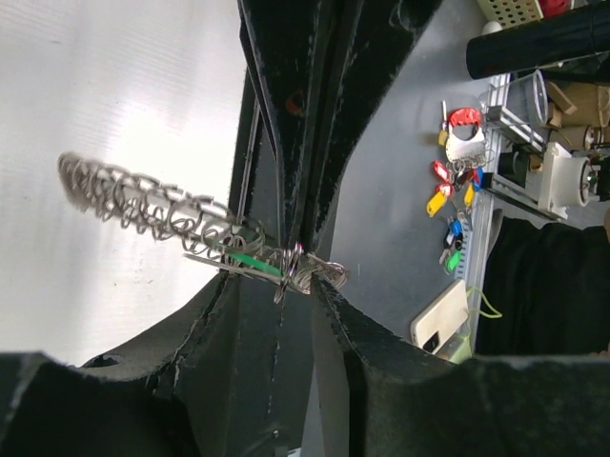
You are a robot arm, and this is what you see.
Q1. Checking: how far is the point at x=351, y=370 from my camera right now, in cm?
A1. 6.9 centimetres

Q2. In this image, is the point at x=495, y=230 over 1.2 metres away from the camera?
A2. no

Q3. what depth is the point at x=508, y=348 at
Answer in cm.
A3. 94.8 centimetres

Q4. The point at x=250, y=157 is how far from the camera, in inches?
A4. 16.6 inches

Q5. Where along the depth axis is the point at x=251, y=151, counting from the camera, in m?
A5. 0.420 metres

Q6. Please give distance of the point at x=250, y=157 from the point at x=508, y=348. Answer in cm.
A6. 81.0 centimetres

